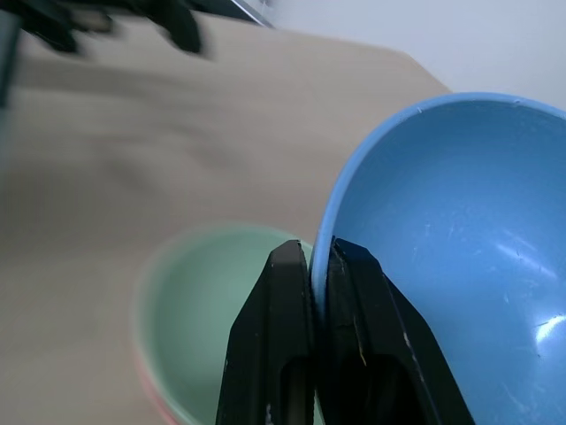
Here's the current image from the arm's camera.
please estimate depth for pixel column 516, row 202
approximately 13.4 cm
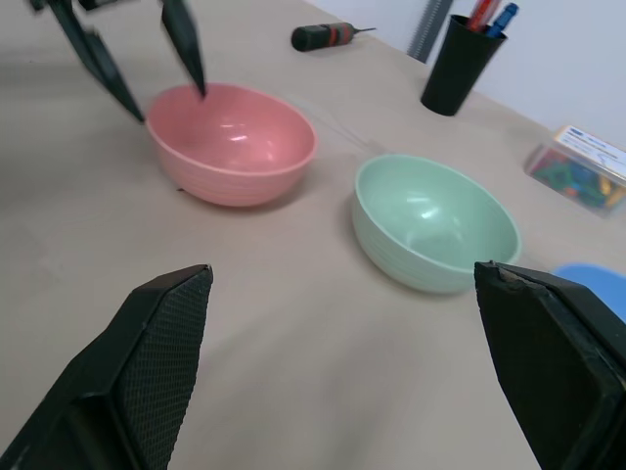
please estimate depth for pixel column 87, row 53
approximately 22.0 cm
